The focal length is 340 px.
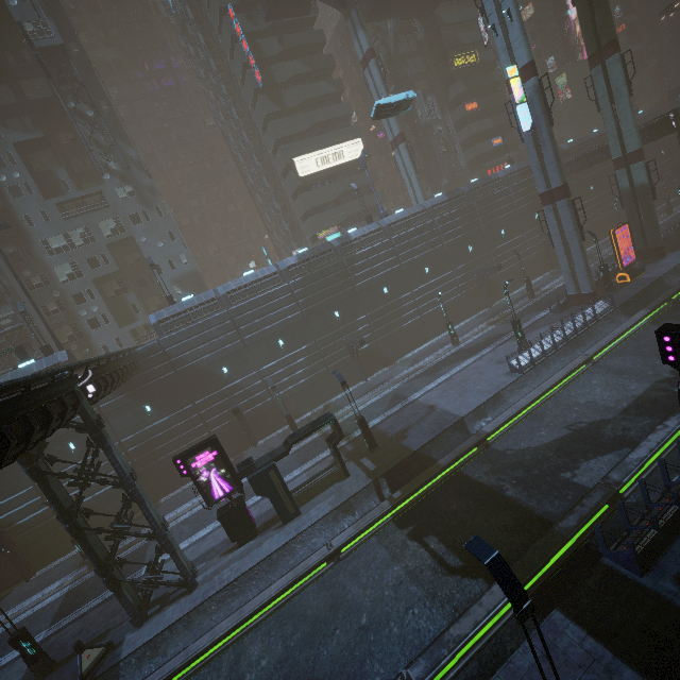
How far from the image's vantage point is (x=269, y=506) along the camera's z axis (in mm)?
20750

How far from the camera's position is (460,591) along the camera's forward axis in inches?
493

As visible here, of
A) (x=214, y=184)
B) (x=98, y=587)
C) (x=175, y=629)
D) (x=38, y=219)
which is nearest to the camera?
(x=175, y=629)

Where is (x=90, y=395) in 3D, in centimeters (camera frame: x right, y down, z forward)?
(-1173, 262, 1600)

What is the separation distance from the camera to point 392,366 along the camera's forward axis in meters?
35.2

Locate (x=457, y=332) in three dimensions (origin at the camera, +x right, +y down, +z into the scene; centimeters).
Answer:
(1267, -86, 3669)

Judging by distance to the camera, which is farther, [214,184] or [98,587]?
[214,184]

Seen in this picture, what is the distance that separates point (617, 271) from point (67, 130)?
61.9 m

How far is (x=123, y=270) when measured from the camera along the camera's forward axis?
4178 cm

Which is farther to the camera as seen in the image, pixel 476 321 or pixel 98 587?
pixel 476 321

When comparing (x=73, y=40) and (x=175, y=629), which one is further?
(x=73, y=40)

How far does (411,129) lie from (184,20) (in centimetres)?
3336

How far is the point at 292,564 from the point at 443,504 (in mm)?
7974

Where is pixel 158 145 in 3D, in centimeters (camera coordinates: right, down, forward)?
(-3268, -3518, 6134)

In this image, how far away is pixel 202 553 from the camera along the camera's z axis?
19188 mm

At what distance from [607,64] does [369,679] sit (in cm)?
4476

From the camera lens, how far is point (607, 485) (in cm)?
1322

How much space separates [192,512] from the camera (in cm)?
2392

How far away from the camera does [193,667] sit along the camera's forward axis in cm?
1385

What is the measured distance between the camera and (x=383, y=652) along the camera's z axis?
1168 centimetres

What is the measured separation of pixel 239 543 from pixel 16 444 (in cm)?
1217

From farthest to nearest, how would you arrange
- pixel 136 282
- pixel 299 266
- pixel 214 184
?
1. pixel 214 184
2. pixel 136 282
3. pixel 299 266

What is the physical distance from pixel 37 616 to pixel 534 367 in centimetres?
3449
